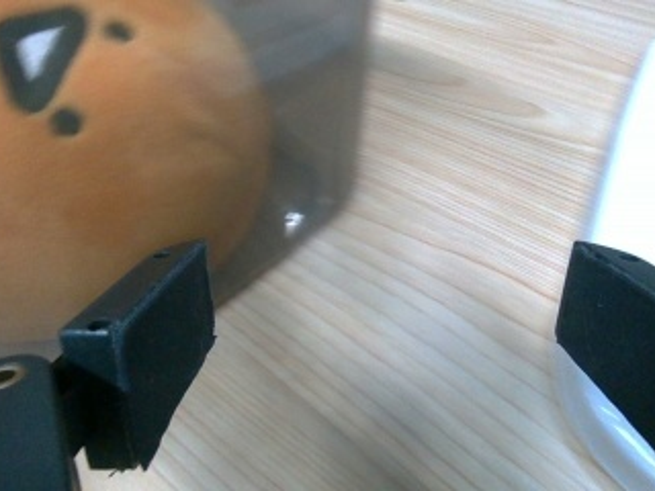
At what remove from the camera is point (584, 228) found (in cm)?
16.7

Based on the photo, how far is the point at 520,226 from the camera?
0.170 meters

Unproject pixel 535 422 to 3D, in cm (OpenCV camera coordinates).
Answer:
(6.1, 5.2, 12.8)

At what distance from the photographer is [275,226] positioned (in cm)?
17.8

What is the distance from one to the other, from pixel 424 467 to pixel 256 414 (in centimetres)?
5.1

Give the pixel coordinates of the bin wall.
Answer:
[318,123]

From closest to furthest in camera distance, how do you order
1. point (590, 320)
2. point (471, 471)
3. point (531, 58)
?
point (590, 320)
point (471, 471)
point (531, 58)

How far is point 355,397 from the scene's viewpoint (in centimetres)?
13.6

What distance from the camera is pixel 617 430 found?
119 mm

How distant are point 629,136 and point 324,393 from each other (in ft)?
0.581

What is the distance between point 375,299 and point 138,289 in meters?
0.096

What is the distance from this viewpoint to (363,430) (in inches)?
5.15

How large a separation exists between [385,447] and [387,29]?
22.9 cm

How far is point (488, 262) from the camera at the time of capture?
16.1cm

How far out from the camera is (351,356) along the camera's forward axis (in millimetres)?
145

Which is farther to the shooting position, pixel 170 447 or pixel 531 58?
pixel 531 58

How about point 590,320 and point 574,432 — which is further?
point 574,432

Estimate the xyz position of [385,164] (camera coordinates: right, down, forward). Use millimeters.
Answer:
(26, -35, 195)
